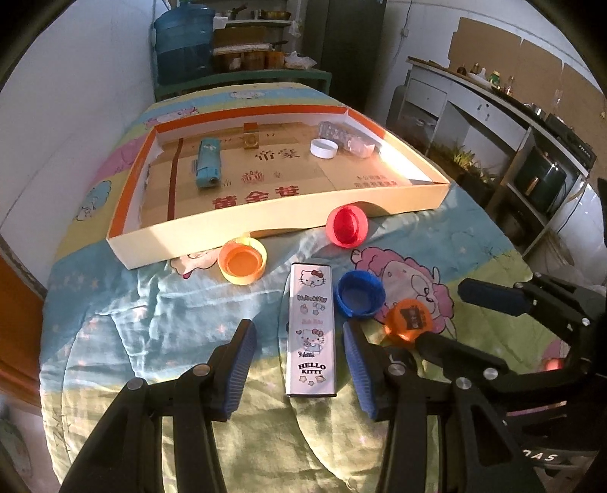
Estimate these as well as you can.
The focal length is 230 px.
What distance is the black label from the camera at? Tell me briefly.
Estimated at 12.3 cm.

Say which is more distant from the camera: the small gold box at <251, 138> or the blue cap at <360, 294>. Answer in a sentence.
The small gold box is deeper.

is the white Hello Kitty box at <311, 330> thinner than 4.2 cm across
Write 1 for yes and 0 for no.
1

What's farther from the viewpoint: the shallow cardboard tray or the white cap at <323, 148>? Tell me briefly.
Farther: the white cap

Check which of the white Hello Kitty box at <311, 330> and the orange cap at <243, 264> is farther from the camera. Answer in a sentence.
The orange cap is farther.

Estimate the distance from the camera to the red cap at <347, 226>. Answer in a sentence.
Its depth is about 16.6 cm.

